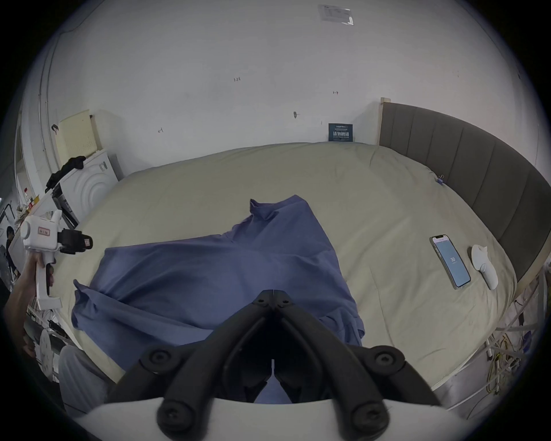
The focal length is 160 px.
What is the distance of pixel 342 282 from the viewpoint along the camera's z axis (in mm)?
227

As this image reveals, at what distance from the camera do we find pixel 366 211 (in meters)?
0.362

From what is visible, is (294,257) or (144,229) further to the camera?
(144,229)

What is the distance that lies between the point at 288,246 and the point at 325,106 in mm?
987

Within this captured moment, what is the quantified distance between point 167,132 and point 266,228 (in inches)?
45.66

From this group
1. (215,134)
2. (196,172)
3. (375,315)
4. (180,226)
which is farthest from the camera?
(215,134)

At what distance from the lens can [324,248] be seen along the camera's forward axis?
281 millimetres

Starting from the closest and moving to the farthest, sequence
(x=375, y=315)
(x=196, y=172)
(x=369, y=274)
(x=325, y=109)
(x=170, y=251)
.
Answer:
(x=375, y=315) → (x=369, y=274) → (x=170, y=251) → (x=196, y=172) → (x=325, y=109)

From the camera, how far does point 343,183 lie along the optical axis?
1.547ft

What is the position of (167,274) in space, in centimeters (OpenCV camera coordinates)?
(-21.1, 10.5, 26.1)

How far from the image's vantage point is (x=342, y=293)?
0.214m

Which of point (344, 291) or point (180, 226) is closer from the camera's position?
point (344, 291)

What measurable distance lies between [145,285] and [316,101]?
1169mm

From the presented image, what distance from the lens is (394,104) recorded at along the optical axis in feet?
1.979

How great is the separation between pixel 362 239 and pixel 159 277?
0.415m

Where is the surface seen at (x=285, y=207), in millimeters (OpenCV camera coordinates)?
(24, -32, 375)

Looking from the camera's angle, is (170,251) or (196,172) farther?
(196,172)

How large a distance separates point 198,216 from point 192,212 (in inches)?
1.34

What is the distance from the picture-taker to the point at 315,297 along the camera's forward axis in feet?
0.711

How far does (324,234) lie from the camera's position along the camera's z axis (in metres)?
0.309

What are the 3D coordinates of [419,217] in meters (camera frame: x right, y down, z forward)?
(0.379, -0.010, 0.320)

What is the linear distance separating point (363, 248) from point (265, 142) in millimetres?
945

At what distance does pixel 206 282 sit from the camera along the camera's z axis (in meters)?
0.255
